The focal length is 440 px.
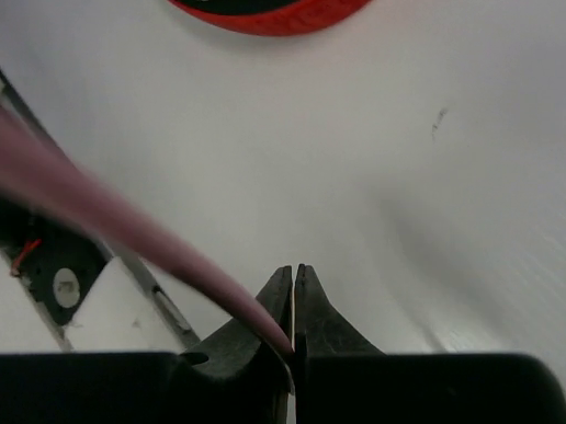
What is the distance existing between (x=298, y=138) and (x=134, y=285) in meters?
0.157

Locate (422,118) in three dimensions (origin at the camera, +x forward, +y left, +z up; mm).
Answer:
(195, -64, 43)

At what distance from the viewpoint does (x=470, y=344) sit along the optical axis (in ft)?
0.601

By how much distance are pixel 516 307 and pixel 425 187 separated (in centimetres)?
6.4

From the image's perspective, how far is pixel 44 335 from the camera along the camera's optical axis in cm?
36.3

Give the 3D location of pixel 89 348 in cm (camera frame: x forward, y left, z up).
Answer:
(32.5, 14.2, -10.1)

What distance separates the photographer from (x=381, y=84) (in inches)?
8.10

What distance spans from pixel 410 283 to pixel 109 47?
26.3 cm

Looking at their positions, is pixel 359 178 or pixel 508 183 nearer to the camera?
pixel 508 183

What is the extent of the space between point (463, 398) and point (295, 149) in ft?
0.677

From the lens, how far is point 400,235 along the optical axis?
7.89 inches

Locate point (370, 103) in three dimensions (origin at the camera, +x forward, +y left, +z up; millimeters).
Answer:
(209, -42, 53)

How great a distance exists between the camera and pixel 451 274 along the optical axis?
0.616 feet

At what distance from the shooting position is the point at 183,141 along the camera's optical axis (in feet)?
0.905

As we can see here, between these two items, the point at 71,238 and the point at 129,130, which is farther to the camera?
the point at 71,238

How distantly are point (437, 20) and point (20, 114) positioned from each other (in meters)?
0.345

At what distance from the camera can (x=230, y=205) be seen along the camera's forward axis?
25.6 cm

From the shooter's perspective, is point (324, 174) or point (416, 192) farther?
point (324, 174)

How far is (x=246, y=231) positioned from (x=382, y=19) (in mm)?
132

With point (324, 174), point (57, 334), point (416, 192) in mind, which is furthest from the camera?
point (57, 334)

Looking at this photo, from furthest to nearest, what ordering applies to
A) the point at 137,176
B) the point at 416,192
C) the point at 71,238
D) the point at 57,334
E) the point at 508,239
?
the point at 57,334 → the point at 71,238 → the point at 137,176 → the point at 416,192 → the point at 508,239

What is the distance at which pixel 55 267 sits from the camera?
33.8cm

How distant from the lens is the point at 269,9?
0.197m
